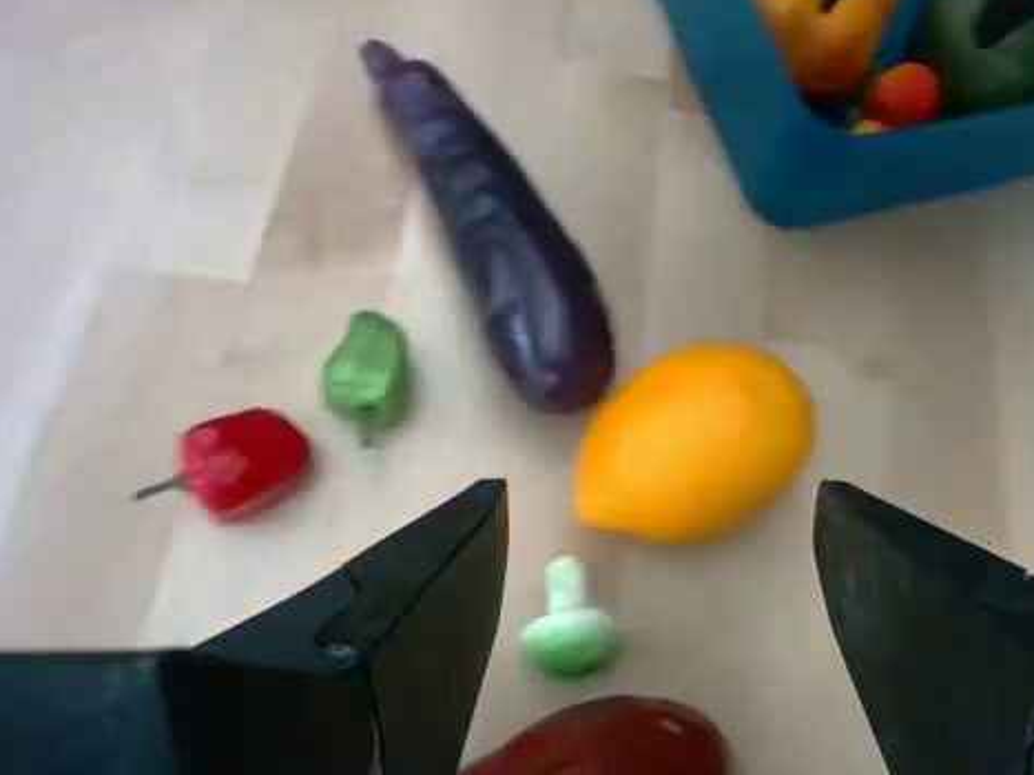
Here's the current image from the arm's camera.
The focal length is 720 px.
After a horizontal flip of the picture, would the apple sit further to the left or right than the small green pepper at pixel (368,366)?
Left.
Would pushing the long purple eggplant to the left, as seen from the camera, move it toward the small red pepper at pixel (240,459)?
Yes.
In a mirror-image copy of this photo, is the small green pepper at pixel (368,366) to the left or right of the apple?
Right.
If fog creeps into the image from the top edge, which of the long purple eggplant or the small green pepper at pixel (368,366) is swallowed first?
The long purple eggplant.
After swapping the long purple eggplant with the small red pepper at pixel (240,459), is the long purple eggplant on the left or right side of the small red pepper at pixel (240,459), as seen by the camera?
Left.
